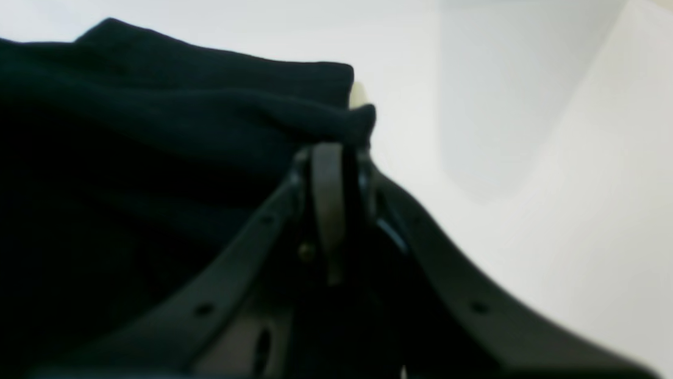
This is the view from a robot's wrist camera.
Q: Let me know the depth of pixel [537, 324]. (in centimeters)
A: 5.2cm
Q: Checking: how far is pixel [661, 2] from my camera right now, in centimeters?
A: 29.9cm
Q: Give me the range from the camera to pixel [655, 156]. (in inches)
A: 10.0in
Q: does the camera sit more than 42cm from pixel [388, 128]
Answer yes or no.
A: no
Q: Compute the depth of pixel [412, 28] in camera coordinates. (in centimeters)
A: 26.3cm
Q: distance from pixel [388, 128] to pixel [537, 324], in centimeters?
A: 19.7cm
